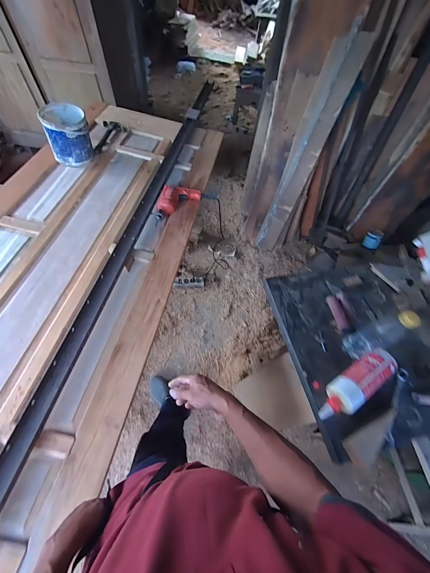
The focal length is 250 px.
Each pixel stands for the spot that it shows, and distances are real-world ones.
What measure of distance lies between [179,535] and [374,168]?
2.365 metres

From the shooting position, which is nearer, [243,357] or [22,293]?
[22,293]

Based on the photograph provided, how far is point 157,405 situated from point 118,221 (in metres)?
0.973

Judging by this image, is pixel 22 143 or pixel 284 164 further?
pixel 22 143

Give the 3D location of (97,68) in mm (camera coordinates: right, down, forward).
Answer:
(-738, -1374, 1544)

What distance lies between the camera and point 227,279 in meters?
1.776

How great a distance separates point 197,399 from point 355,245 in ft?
6.461

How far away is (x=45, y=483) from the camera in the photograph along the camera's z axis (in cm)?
58.8

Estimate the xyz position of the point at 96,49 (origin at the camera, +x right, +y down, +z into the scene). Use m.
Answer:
(-0.713, -1.426, 1.474)

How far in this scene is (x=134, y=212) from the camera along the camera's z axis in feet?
3.407

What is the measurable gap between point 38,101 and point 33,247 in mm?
1486

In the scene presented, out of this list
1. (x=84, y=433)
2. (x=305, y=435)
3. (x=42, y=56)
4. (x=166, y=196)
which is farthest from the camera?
(x=42, y=56)

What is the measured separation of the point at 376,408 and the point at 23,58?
250.1 centimetres

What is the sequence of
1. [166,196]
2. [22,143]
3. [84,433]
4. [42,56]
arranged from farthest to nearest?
[22,143] > [42,56] > [166,196] > [84,433]

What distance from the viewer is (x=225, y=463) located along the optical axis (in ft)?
3.997

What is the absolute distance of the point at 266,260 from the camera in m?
1.865

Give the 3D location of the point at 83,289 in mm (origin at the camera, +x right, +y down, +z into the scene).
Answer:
(-441, 10, 824)

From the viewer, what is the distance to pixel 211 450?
1.252 m

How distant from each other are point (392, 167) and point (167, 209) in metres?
1.796

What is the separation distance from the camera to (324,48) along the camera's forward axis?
4.320ft

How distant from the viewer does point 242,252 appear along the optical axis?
188.8cm

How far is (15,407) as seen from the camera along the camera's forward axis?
652 mm

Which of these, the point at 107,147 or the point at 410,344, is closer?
the point at 410,344
